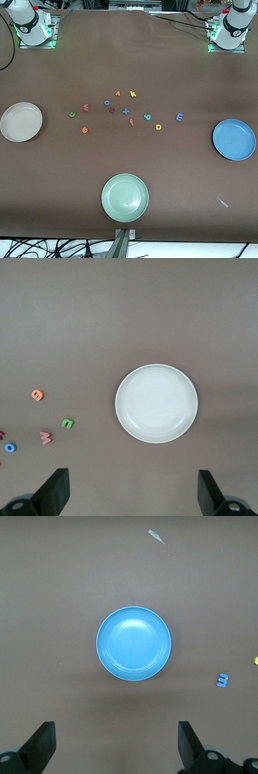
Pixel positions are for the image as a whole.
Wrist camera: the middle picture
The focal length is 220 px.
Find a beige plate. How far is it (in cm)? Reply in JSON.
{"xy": [156, 403], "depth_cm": 55.1}
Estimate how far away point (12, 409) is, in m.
0.562
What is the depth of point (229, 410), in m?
0.556
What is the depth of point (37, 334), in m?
0.520
